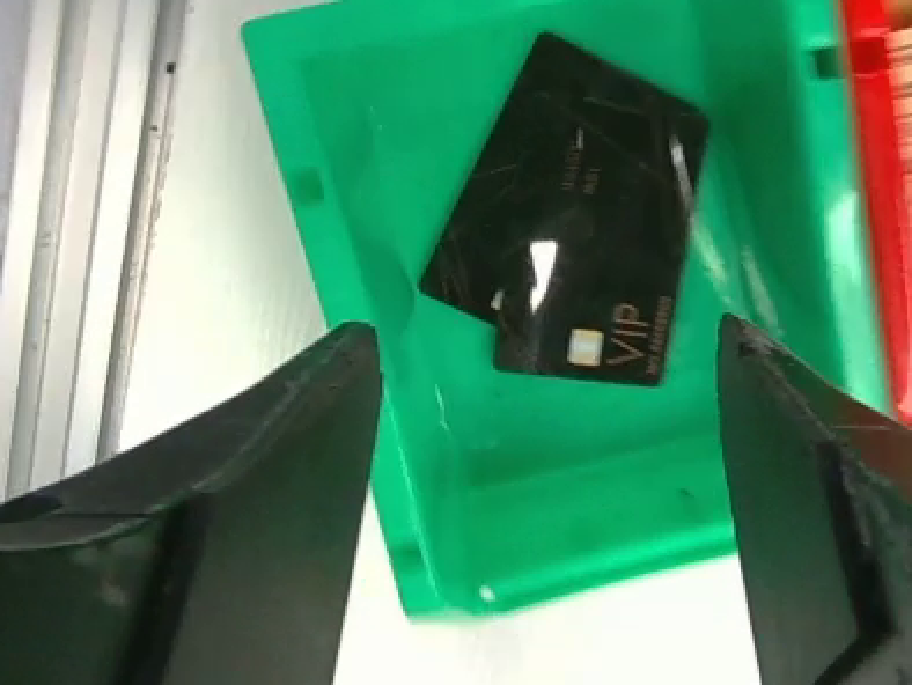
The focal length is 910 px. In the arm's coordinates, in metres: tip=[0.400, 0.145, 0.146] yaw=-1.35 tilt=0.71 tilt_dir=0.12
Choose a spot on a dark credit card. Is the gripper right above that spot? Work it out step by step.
Dark credit card: at (561, 248)
Spot straight below the gripper: (514, 228)
Gap right in the picture: about 0.014 m
Gap up in the picture: about -0.006 m
Picture right, in the arm's axes = (cos(yaw), sin(yaw)) = (cos(-1.35), sin(-1.35)) = (0.219, -0.976)
Picture up, in the arm's axes = (-sin(yaw), cos(yaw)) = (0.976, 0.219)
Move = gap right * picture right + gap up * picture up = 0.014 * (0.219, -0.976) + (-0.006) * (0.976, 0.219) = (-0.003, -0.015) m
Goal = tip + move = (0.400, 0.145) + (-0.003, -0.015) = (0.397, 0.130) m
Length of the move = sqrt((-0.003)^2 + (-0.015)^2) = 0.015 m
Lined up (within 0.02 m)? 0.015 < 0.02, so yes
